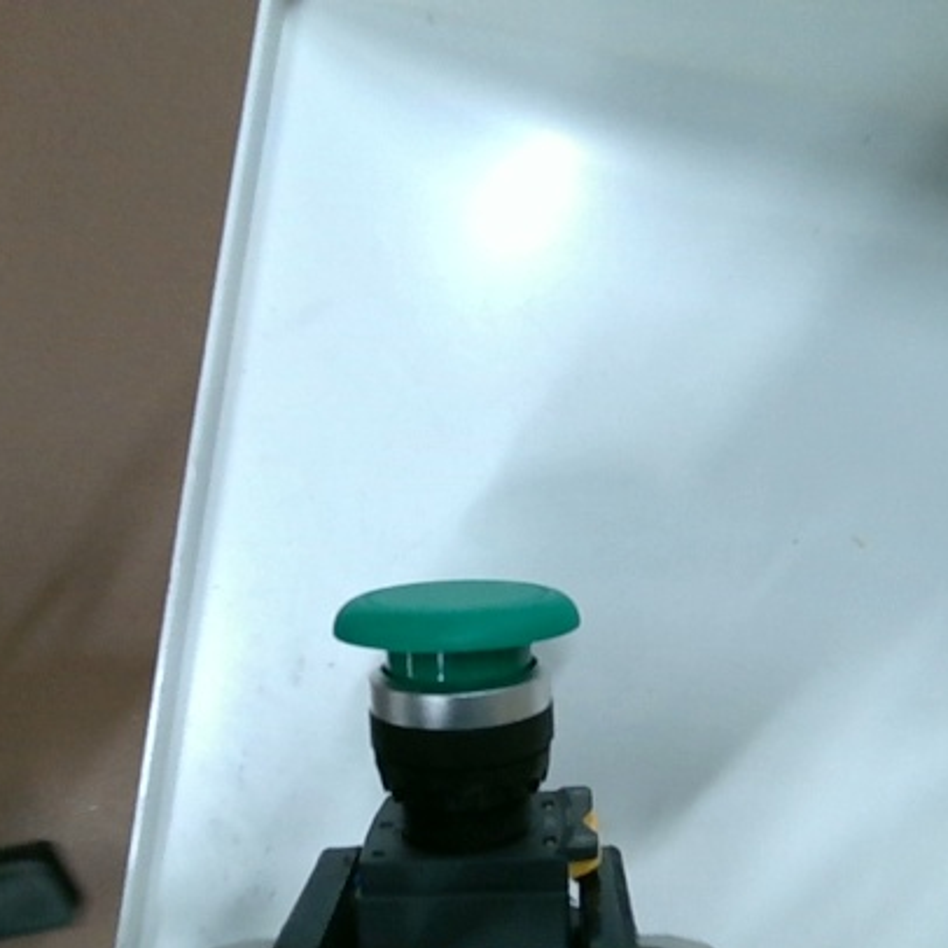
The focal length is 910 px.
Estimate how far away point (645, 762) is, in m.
0.244
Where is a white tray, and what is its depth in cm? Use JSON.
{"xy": [820, 337], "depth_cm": 23.1}
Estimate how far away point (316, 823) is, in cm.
24.8
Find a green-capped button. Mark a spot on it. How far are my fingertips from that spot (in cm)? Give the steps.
Where the fingertips would meet: pixel (469, 893), depth ≈ 16.4 cm
Green-capped button: pixel (458, 636), depth ≈ 13.2 cm
Forward = object depth - fingertip depth = 13.2 - 16.4 = -3.2 cm
Right of the fingertips ≈ 0.1 cm
Down from the fingertips ≈ -4.9 cm
Total distance = sqrt(forward^2 + right^2 + down^2) = sqrt((-3.2)^2 + 0.1^2 + (-4.9)^2) = 5.9 cm
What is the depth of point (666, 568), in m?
0.239
